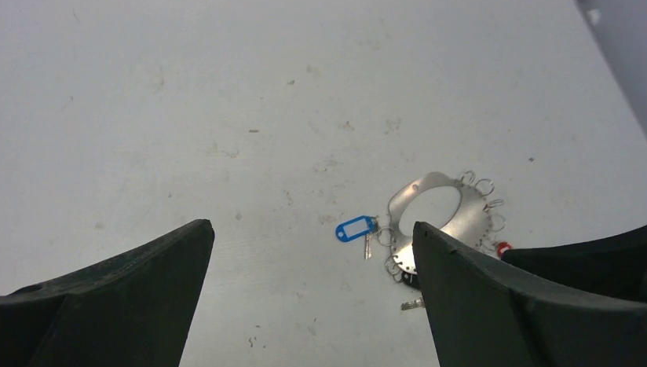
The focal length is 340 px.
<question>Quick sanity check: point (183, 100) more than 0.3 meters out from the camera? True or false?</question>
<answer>true</answer>
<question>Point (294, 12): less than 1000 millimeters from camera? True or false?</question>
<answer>true</answer>
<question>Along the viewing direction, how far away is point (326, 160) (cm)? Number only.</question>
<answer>43.1</answer>
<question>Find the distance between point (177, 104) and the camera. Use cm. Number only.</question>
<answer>40.7</answer>
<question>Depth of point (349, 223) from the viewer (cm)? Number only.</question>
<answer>40.6</answer>
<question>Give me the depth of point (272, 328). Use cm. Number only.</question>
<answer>34.4</answer>
